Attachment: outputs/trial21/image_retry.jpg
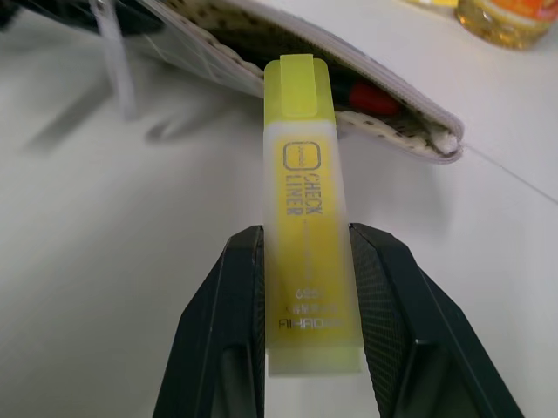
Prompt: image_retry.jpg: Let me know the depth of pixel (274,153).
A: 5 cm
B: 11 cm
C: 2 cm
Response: B

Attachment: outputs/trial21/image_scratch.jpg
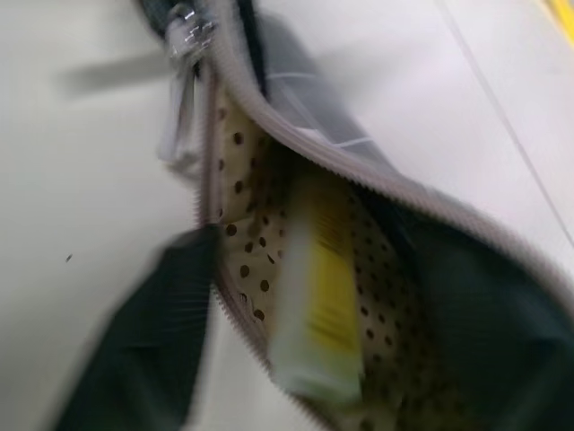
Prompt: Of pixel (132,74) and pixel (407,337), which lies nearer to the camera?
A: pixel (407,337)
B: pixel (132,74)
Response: A

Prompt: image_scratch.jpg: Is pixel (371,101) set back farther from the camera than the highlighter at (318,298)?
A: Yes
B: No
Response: A

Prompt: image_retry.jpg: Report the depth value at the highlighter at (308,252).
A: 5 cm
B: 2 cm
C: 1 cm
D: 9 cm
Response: D

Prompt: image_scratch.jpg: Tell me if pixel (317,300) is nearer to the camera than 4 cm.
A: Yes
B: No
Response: B

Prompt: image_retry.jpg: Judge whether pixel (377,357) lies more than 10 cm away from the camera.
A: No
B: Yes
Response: A

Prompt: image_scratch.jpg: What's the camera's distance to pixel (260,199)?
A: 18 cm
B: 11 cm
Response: B

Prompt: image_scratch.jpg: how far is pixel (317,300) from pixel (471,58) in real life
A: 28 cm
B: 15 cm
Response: A

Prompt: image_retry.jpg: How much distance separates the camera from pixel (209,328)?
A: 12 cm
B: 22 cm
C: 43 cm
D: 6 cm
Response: D

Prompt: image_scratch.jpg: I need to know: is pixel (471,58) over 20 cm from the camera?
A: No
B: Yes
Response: B

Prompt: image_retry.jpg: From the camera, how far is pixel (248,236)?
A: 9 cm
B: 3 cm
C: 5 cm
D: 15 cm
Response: A

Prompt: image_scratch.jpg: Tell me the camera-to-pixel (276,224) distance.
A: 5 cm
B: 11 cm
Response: B

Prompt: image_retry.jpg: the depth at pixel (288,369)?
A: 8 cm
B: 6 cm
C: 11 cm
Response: A

